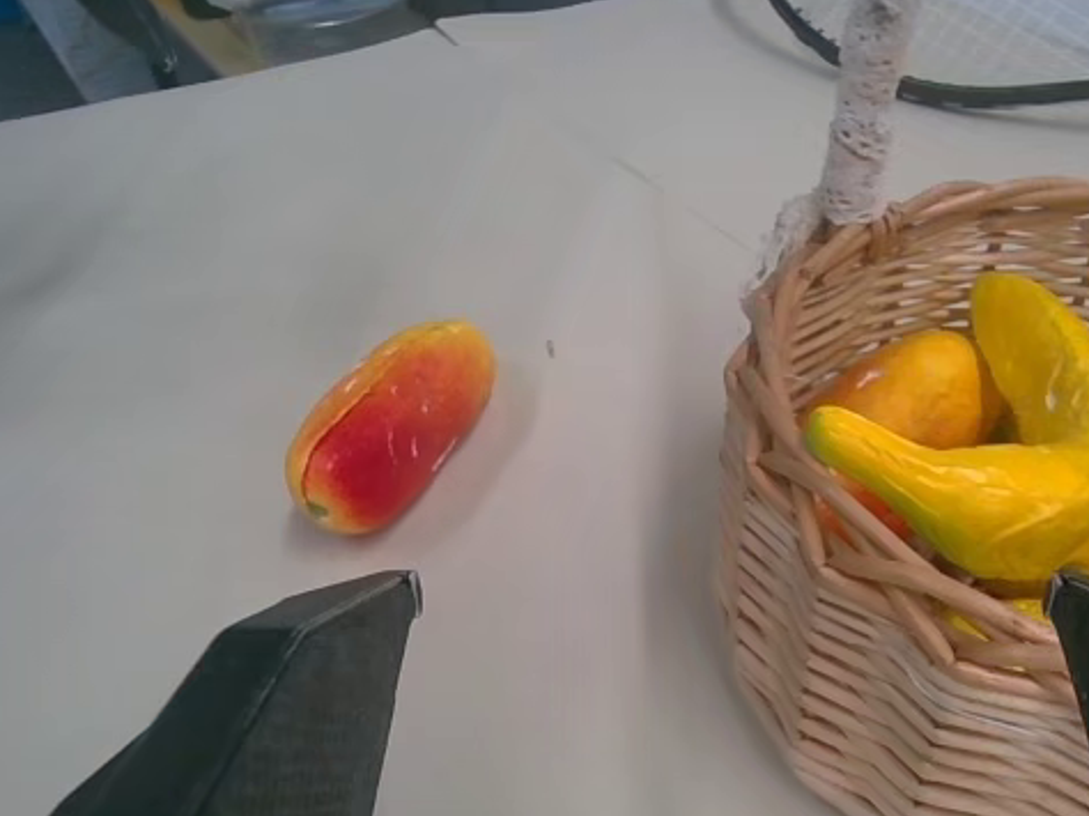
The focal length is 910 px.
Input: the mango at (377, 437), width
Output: about 43 mm
